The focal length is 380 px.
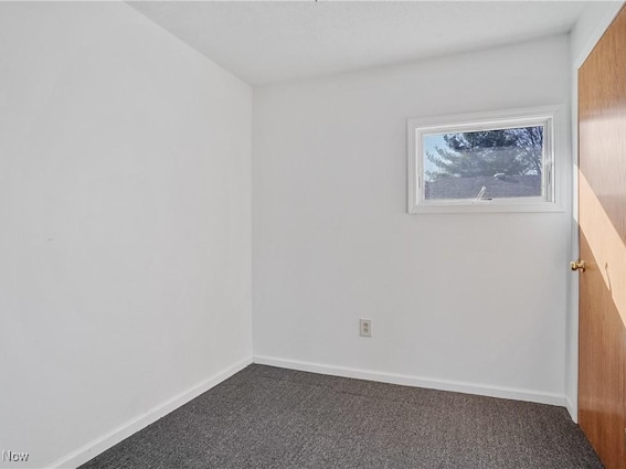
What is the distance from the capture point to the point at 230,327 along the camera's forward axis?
9.50 ft

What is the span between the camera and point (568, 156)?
2.24 metres

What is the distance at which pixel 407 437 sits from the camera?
1989mm

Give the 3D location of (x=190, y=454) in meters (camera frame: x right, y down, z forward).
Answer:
(-0.60, 1.08, 1.87)

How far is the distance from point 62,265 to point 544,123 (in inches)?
111

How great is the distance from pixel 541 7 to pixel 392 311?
2019 millimetres

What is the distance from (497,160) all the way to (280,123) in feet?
5.37

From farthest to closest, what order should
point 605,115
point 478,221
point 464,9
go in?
point 478,221 > point 464,9 > point 605,115

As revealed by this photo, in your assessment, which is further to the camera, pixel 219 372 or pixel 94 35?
pixel 219 372

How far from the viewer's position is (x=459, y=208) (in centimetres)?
252

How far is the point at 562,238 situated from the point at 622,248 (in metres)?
0.85

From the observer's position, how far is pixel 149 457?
1.85m

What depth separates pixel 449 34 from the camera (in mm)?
2266

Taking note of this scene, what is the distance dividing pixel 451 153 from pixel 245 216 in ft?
5.34

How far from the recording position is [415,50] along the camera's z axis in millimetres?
2472

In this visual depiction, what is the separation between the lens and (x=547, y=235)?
2326mm

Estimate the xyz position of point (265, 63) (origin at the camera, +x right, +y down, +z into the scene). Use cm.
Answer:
(-34, -122, 270)

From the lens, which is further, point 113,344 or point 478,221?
point 478,221

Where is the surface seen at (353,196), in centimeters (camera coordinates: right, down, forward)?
(31, -28, 281)

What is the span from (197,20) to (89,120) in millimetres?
838

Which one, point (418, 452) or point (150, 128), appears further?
point (150, 128)

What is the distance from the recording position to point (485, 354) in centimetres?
249

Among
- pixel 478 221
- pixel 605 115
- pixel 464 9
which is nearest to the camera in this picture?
pixel 605 115
